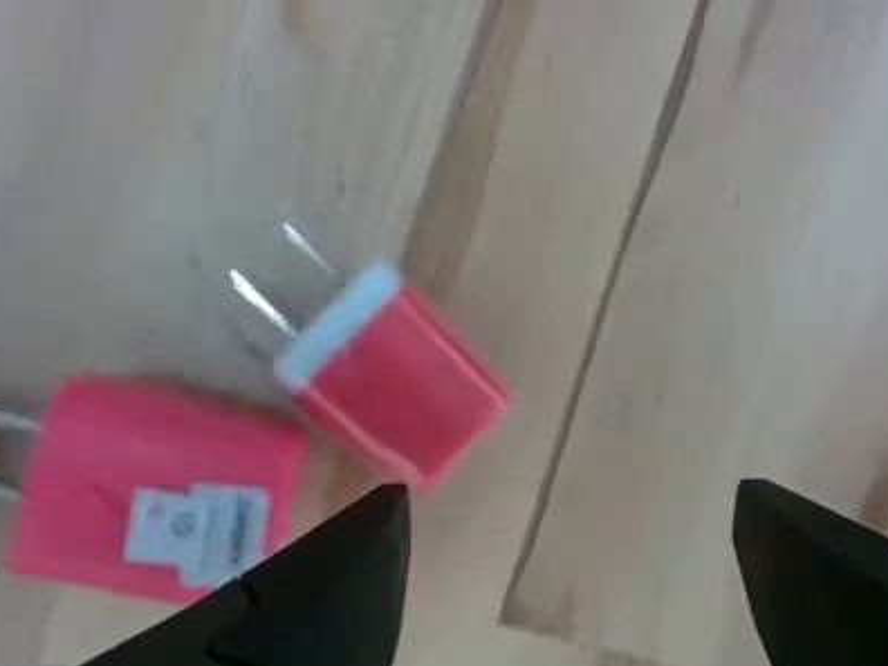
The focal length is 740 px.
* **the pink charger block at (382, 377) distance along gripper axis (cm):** 3.2
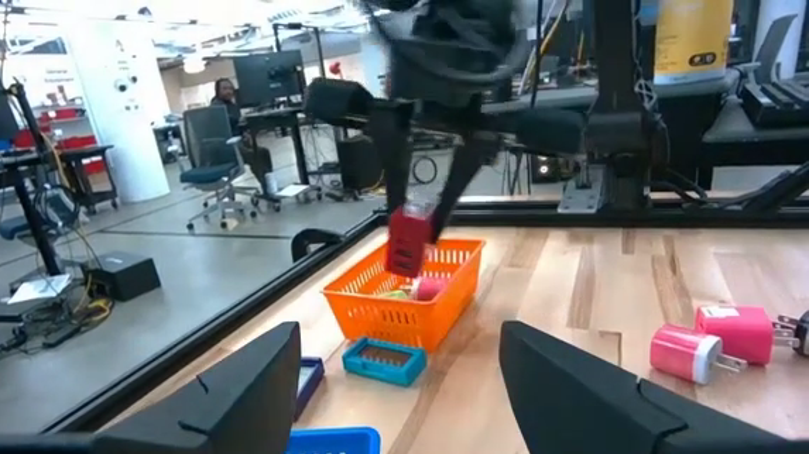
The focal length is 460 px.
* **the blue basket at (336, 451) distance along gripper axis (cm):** 9.4
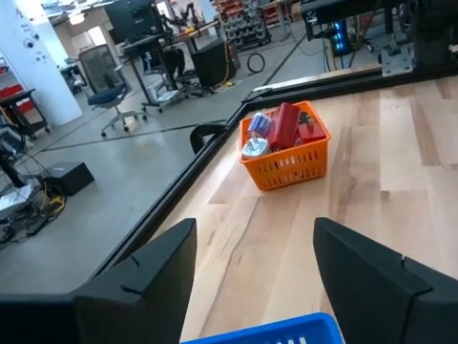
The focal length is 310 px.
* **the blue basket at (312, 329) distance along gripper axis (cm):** 4.2
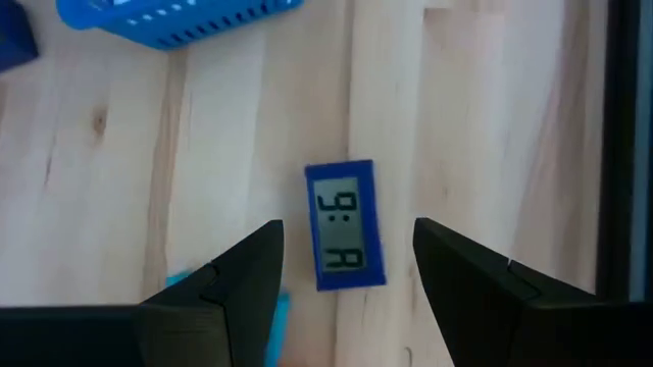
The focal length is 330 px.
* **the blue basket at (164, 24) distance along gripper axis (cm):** 8.2
